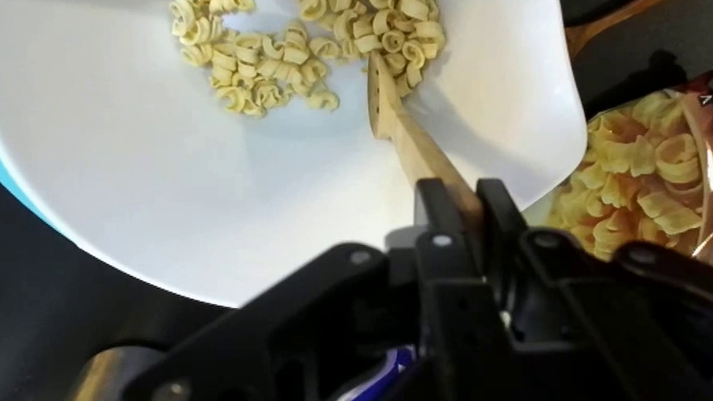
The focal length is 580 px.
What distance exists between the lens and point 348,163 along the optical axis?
41.7 cm

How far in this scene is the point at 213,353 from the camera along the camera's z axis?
9.6cm

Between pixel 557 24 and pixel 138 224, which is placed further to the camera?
pixel 138 224

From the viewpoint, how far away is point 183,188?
385 mm

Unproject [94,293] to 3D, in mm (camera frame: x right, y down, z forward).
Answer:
(-247, 88, 556)

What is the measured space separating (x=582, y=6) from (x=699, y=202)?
164mm

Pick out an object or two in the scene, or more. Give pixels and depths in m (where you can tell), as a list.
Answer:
- pale wooden spoon (426, 156)
- pasta bag (690, 191): 0.416 m

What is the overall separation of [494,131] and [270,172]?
16.8 cm

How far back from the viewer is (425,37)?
14.40 inches

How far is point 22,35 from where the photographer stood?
0.979ft

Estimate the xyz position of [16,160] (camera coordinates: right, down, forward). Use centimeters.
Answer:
(-17.7, -2.1, 30.3)

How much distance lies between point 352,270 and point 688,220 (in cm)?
38.7

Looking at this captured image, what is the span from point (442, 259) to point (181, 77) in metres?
0.342

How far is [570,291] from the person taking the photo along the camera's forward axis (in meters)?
0.101

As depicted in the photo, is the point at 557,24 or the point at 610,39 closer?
the point at 557,24

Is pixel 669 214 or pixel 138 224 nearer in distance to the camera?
pixel 138 224

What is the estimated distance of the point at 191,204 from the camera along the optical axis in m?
0.382

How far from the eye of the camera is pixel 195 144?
406 mm
